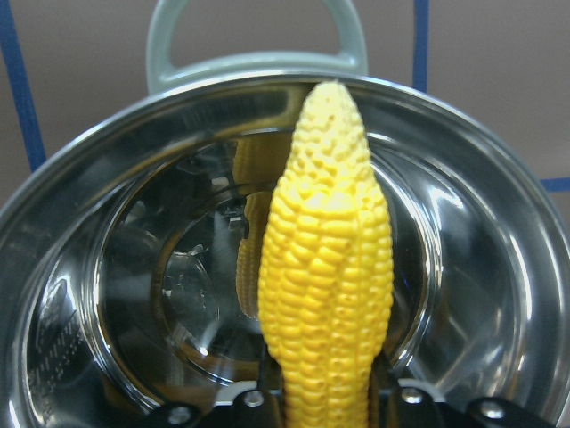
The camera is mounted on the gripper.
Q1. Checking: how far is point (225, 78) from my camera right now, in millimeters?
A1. About 119mm from the camera.

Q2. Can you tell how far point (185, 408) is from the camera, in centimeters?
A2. Somewhere near 10.8cm.

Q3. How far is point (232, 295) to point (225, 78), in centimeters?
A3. About 17.3cm, straight-line.

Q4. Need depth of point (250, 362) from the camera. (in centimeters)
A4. Its depth is about 25.3cm.

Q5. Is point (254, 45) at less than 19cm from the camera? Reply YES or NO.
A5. NO

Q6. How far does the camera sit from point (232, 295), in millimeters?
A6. Estimated at 265mm.

